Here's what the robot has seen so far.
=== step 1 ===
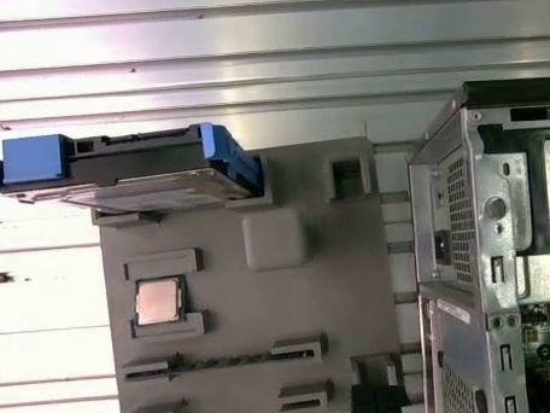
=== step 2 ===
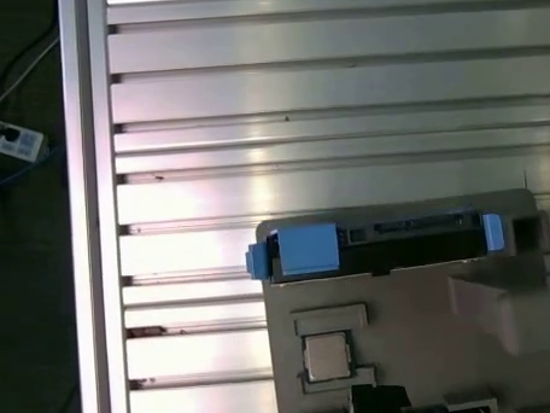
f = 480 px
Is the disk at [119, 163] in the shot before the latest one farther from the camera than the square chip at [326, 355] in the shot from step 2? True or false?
false

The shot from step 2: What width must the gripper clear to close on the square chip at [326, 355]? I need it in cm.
3.4

